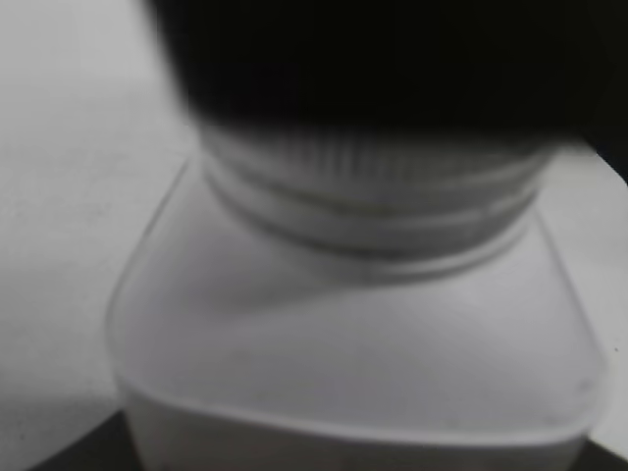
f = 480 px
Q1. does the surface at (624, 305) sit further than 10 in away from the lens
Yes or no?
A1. No

